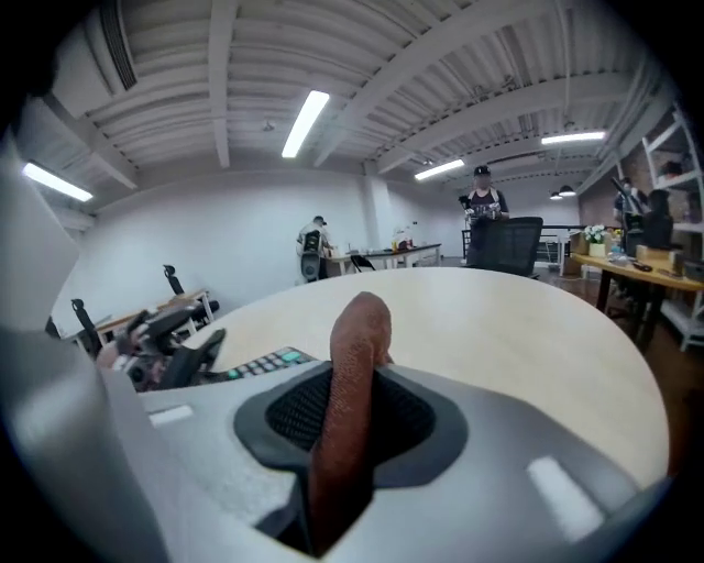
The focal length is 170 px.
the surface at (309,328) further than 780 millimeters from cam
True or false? False
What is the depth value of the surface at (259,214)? About 273.2 centimeters
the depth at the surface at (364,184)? About 384.0 centimeters
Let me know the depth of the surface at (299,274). About 325.3 centimeters
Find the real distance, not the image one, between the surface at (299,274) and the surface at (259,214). About 139.2 centimeters
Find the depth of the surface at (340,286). About 67.3 centimeters
